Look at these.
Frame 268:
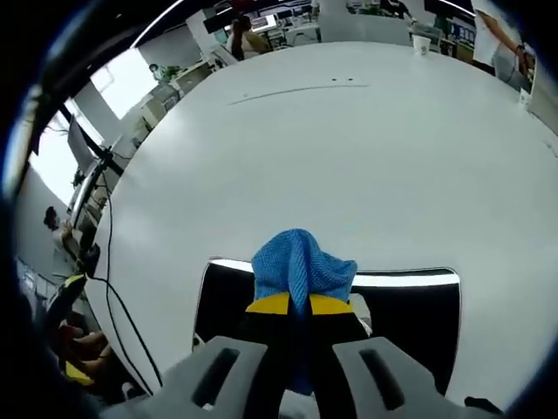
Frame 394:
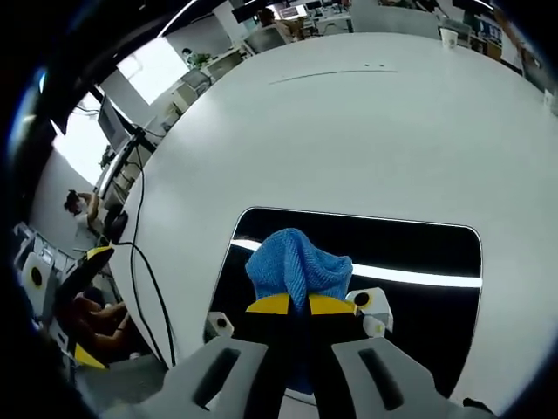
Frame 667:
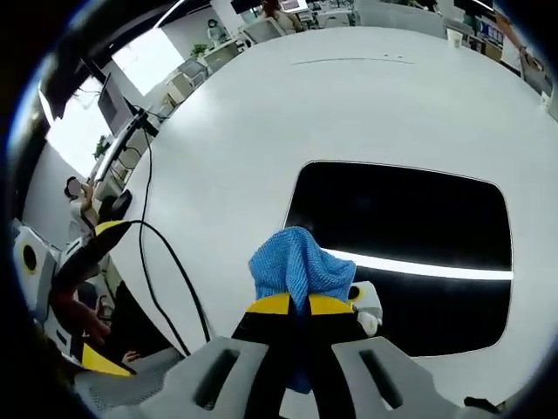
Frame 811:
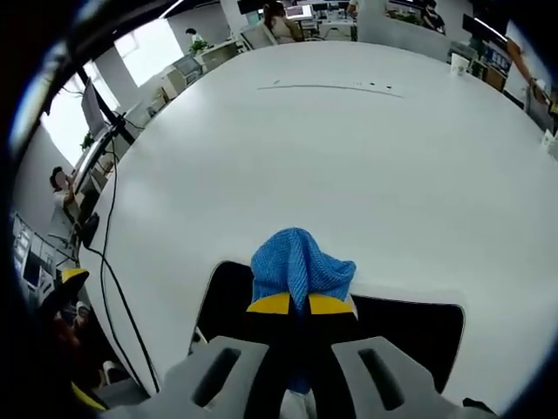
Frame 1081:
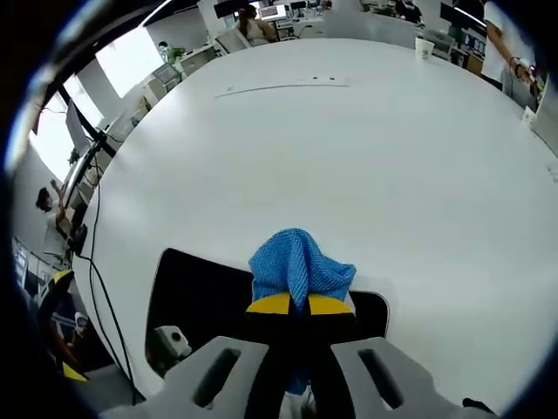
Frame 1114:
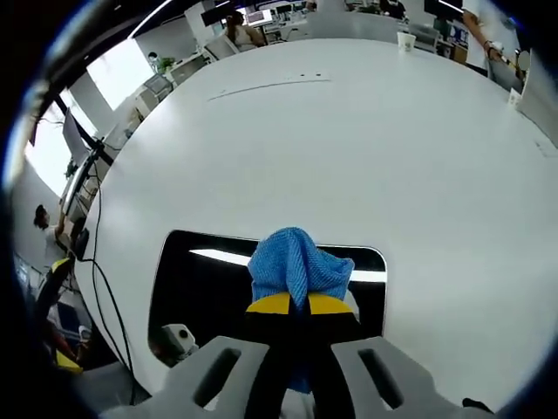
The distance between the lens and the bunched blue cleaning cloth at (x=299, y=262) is 0.107 m.
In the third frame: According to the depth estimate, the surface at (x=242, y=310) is 0.145 m from the camera.
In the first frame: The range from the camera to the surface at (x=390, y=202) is 0.154 m.
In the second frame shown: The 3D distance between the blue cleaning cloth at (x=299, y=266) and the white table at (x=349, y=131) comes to 0.177 m.
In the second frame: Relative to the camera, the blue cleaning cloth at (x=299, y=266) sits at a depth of 0.108 m.
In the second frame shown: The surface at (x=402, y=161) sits 0.157 m from the camera.
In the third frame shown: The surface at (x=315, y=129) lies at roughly 0.215 m from the camera.
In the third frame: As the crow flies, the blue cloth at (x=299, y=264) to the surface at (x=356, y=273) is 0.049 m.
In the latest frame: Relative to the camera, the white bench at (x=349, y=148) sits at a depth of 0.198 m.
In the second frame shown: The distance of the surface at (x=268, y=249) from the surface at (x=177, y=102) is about 4.851 m.
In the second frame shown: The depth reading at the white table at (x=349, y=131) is 0.203 m.
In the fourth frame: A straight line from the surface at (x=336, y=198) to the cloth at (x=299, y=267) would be 0.091 m long.
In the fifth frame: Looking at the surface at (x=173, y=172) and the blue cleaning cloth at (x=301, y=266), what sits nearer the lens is the blue cleaning cloth at (x=301, y=266).
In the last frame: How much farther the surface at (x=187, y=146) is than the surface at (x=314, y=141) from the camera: 0.068 m.
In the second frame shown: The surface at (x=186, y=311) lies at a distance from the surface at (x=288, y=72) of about 0.558 m.
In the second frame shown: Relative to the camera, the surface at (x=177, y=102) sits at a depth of 3.203 m.
